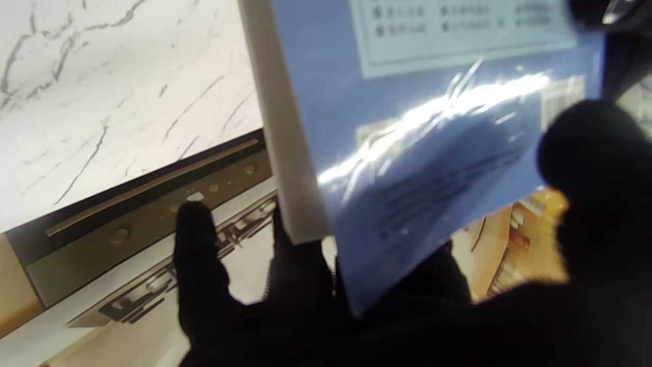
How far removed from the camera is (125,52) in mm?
226

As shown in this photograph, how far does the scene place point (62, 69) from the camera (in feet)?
0.66

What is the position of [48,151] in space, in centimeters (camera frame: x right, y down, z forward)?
(-22.9, -2.7, 23.1)

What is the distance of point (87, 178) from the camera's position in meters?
0.27

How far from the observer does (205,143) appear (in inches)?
13.37

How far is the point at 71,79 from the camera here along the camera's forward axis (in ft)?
0.69

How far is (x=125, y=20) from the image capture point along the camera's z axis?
8.26 inches

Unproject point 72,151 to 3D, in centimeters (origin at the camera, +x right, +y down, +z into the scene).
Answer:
(-22.0, -2.9, 24.5)

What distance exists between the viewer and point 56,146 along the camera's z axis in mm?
234

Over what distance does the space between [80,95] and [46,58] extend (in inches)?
1.42

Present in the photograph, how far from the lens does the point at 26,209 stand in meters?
0.25

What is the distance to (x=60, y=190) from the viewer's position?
259 mm

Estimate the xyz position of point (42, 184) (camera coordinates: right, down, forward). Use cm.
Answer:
(-24.9, 0.1, 24.6)
